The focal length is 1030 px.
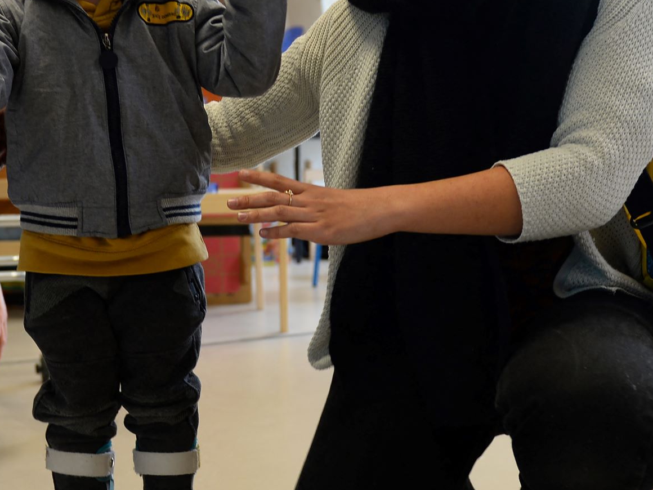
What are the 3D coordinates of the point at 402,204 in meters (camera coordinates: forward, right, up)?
(1.10, 0.08, 0.04)

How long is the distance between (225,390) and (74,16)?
165 cm

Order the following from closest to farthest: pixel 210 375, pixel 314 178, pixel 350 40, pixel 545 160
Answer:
1. pixel 545 160
2. pixel 350 40
3. pixel 210 375
4. pixel 314 178

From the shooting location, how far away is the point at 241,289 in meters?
4.85

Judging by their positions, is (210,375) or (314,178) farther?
(314,178)

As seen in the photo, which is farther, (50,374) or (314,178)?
(314,178)

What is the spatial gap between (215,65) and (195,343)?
350mm

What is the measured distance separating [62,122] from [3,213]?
291cm

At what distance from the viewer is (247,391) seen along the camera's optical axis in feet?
9.01

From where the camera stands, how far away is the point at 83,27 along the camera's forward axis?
1250 millimetres

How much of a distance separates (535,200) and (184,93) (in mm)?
453

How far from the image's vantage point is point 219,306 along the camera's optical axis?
474 cm

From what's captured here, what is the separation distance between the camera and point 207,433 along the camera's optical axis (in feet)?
7.43

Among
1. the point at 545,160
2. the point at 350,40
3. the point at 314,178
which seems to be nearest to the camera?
the point at 545,160

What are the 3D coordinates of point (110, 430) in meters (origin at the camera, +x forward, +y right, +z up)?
(1.31, -0.28, -0.24)

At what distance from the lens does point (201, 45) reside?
50.1 inches

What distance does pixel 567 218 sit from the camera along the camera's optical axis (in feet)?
3.73

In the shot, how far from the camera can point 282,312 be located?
151 inches

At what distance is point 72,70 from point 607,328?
0.68 m

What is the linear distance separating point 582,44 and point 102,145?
57 cm

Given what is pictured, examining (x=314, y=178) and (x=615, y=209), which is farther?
(x=314, y=178)

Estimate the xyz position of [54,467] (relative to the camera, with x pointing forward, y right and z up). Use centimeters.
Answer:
(127, -34, -28)

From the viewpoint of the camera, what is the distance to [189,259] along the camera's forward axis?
1.28 metres
